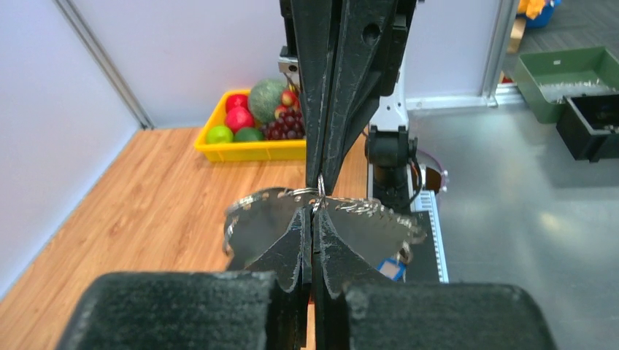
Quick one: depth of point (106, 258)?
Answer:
64.4 centimetres
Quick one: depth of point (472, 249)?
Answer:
52.6 centimetres
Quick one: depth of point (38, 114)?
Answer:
70.9 centimetres
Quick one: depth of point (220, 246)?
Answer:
61.7 centimetres
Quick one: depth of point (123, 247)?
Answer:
65.6 centimetres
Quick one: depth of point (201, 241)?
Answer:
63.3 centimetres
